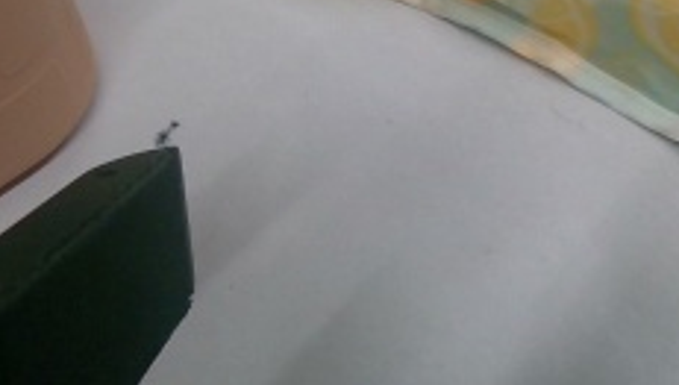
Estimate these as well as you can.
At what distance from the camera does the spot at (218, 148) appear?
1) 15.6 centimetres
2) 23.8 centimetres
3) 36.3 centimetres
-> 1) 15.6 centimetres
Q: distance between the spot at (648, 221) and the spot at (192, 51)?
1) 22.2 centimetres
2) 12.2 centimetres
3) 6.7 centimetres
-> 2) 12.2 centimetres
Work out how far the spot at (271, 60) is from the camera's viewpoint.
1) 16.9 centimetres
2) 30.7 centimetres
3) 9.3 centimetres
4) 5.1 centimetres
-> 1) 16.9 centimetres
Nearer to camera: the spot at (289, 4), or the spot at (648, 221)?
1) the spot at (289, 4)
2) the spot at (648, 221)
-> 2) the spot at (648, 221)
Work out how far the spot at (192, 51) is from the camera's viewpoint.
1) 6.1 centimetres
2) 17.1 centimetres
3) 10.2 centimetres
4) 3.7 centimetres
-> 2) 17.1 centimetres
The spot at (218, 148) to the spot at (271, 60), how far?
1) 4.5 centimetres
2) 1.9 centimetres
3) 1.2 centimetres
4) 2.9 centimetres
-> 4) 2.9 centimetres
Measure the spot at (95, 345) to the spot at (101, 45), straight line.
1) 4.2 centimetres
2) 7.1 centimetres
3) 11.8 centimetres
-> 3) 11.8 centimetres
